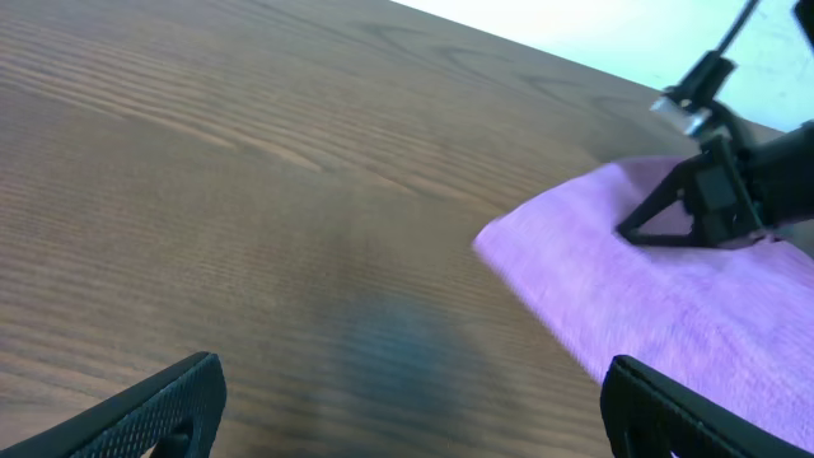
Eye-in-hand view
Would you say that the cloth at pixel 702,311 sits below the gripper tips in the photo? No.
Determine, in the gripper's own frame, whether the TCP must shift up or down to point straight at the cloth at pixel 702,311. The gripper should go down.
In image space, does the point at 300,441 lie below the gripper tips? Yes.
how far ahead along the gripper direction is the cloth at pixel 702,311 182 mm along the approach axis.
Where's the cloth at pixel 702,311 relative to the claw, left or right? Right!
